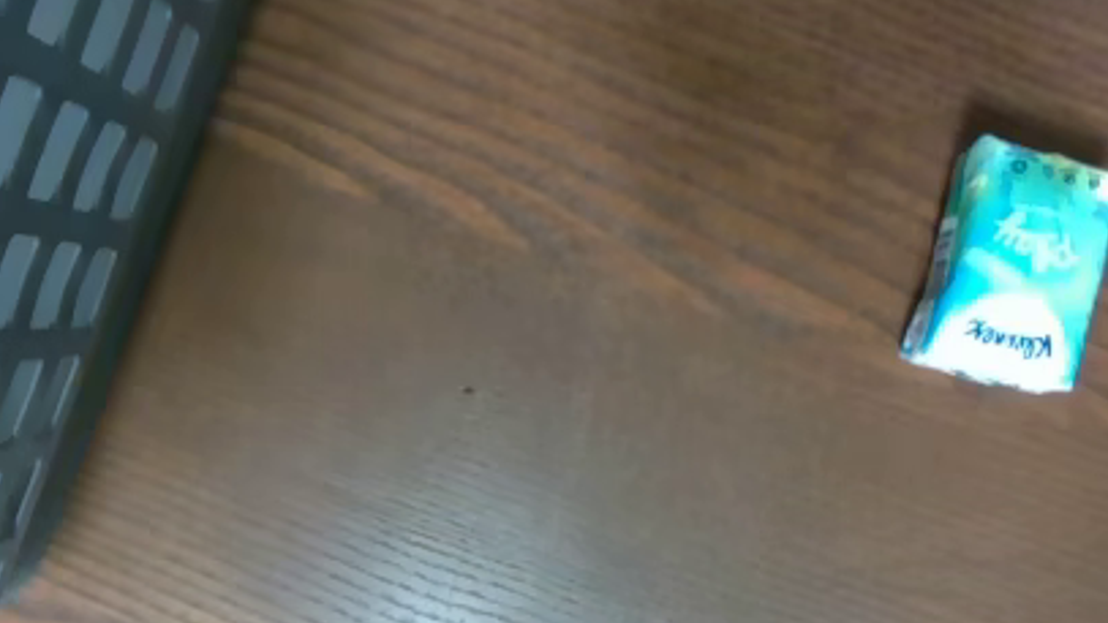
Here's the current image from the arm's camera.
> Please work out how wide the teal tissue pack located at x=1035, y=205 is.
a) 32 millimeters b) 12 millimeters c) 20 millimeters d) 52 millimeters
d) 52 millimeters
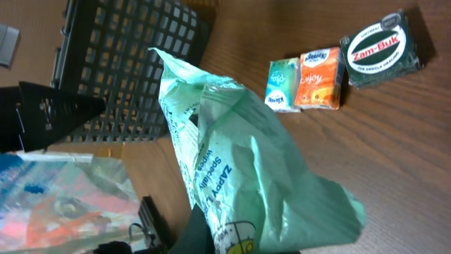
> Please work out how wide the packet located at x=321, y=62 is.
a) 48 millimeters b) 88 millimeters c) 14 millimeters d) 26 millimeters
a) 48 millimeters
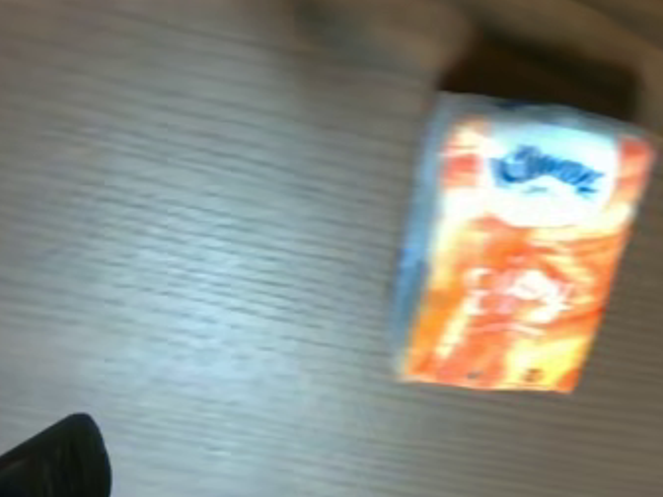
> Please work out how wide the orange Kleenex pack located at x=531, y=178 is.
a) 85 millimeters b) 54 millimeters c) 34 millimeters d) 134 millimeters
b) 54 millimeters
